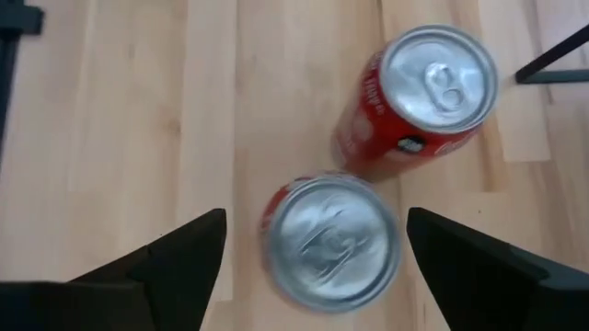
[request] Should the gripper move right or left so that it ends up farther from the red can near column 418, row 109?
Options: left | right
[reply] left
[request] To get to the red can near column 418, row 109 in this view, which way must the grey can near column 329, row 233 slide, left or right?
Options: right | left
[reply] right
[request] Which vertical direction in the frame gets the red can near column 418, row 109 over to the grey can near column 329, row 233?
Options: up | down
[reply] down
